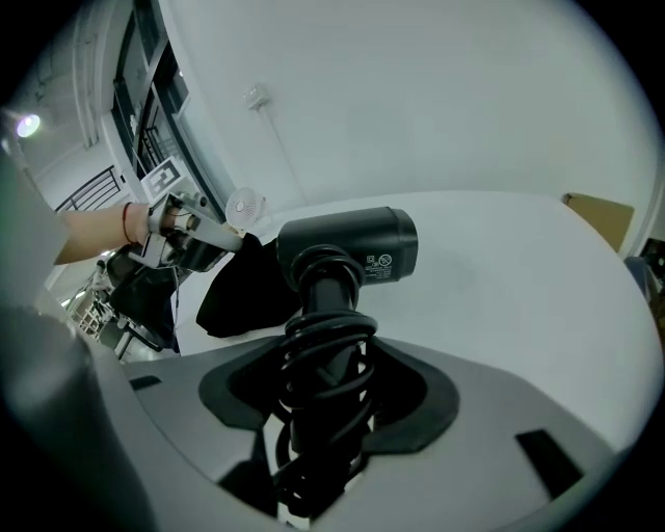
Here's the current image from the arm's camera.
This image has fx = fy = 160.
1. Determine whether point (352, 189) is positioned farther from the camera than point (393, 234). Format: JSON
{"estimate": true}
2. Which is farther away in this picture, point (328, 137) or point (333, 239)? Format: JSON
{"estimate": "point (328, 137)"}
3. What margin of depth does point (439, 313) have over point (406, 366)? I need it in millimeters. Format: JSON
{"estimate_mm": 71}
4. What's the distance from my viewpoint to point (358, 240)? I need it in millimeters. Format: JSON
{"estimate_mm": 120}
